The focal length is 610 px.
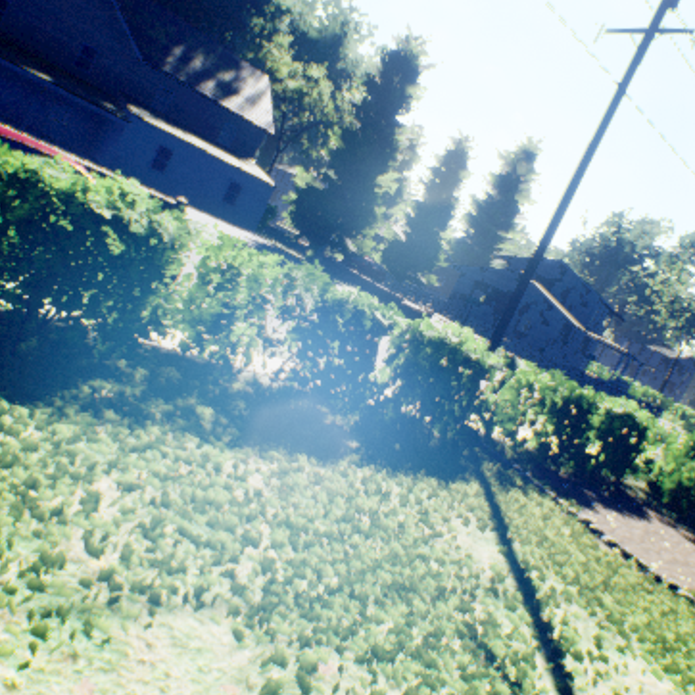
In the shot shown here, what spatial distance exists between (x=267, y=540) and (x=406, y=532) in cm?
187

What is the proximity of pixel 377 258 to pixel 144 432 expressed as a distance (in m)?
54.4

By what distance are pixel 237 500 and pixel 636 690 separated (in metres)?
3.90

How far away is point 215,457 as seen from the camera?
5.94 metres

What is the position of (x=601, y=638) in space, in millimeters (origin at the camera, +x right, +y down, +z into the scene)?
(2537, 2849, 6296)

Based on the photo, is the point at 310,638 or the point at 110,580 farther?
the point at 310,638

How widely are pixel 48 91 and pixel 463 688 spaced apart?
41.1 m

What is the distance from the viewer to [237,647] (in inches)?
152

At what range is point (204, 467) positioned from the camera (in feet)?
18.9

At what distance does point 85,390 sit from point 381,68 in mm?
36247

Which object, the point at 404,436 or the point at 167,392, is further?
the point at 404,436

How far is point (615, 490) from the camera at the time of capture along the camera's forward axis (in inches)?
545

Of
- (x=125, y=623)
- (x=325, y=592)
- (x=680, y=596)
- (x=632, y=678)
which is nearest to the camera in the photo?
(x=125, y=623)

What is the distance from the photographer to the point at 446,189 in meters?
55.7

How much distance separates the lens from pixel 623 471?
47.5 ft

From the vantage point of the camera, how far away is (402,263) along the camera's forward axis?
182 feet

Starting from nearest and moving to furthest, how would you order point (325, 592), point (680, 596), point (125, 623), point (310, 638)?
point (125, 623) → point (310, 638) → point (325, 592) → point (680, 596)

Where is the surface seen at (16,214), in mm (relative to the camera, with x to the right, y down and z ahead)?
(-3120, -1287, 5875)

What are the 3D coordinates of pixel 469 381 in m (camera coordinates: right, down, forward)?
(2.20, 0.56, 11.01)

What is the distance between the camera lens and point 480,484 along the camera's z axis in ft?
30.4

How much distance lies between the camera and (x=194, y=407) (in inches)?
274

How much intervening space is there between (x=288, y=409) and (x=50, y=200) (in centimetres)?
393

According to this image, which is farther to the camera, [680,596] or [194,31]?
[194,31]
